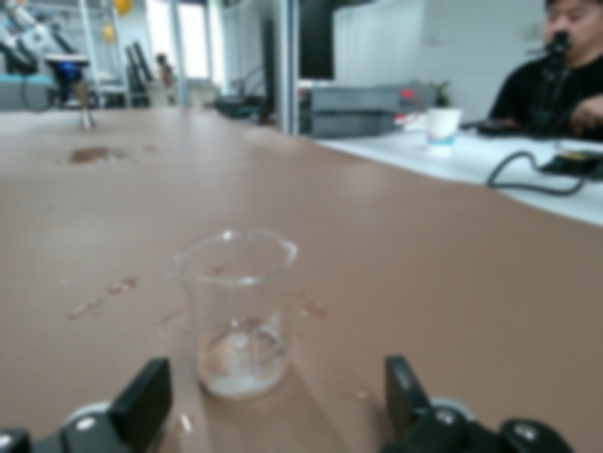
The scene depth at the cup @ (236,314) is 15.3 cm.
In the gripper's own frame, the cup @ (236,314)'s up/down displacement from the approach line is 2.5 cm up.
